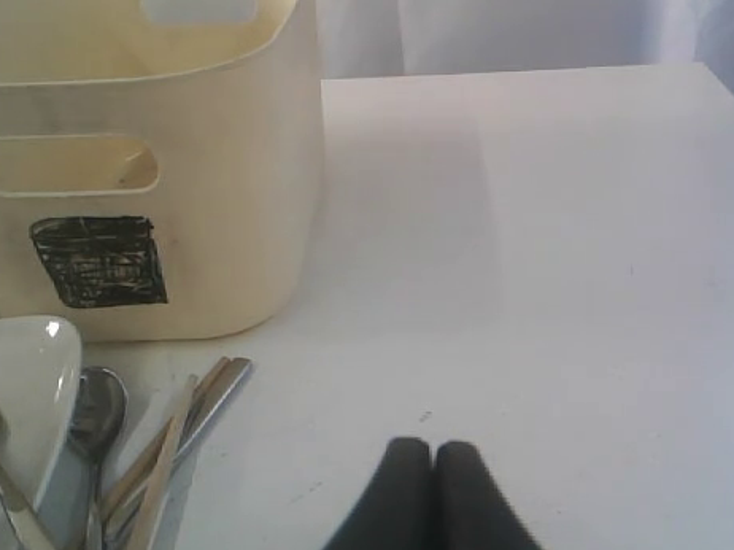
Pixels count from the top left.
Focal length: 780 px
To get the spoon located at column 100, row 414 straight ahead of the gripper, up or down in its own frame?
down

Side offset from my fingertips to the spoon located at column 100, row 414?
left by 14.1 cm

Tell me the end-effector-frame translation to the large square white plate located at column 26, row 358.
left by 17.8 cm, down by 8.3 cm, forward by 22.0 cm

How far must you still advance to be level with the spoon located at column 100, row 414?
20.2 cm

